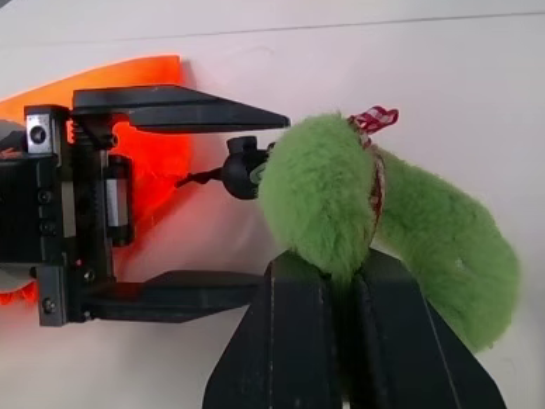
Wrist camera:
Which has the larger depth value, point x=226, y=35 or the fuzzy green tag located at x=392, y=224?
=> Point x=226, y=35.
